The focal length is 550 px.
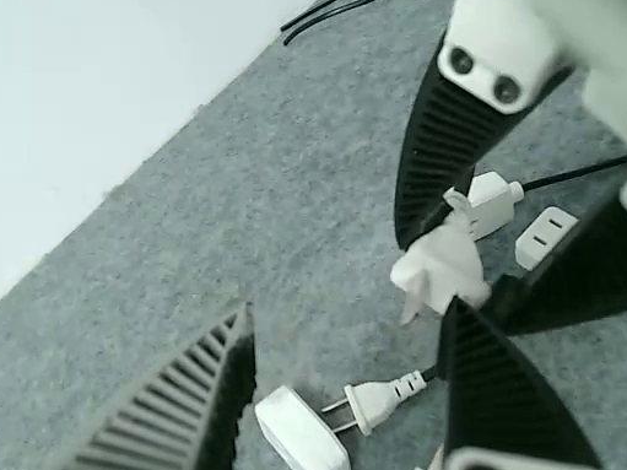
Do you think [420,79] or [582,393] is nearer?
[582,393]

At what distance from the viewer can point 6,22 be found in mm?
415

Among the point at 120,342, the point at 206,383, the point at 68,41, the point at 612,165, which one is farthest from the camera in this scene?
the point at 68,41

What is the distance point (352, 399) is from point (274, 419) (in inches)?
1.53

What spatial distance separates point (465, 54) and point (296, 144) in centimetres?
33.3

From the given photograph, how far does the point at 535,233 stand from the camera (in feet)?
0.882

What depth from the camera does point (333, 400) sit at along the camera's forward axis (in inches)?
11.32

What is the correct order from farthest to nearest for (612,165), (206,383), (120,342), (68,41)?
1. (68,41)
2. (120,342)
3. (612,165)
4. (206,383)

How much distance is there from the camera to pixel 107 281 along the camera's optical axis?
433 millimetres

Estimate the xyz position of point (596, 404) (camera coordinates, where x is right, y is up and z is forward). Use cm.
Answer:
(11.9, -7.1, 23.5)

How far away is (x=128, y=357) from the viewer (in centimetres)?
37.1

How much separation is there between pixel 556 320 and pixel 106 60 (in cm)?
44.8

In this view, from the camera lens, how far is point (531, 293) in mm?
131

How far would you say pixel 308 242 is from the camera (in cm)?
36.6

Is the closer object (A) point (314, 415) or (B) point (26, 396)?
(A) point (314, 415)

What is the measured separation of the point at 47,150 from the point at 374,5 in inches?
12.82

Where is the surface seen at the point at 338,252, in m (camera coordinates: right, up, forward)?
(0.015, -0.011, 0.349)

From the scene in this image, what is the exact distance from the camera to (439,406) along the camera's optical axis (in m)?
0.263

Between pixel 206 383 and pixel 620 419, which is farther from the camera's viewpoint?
pixel 620 419

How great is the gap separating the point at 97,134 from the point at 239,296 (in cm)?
23.2

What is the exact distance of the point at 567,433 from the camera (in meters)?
0.081

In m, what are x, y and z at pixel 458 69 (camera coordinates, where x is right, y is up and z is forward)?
(0.030, 0.035, 0.115)

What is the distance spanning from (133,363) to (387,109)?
25.5 centimetres
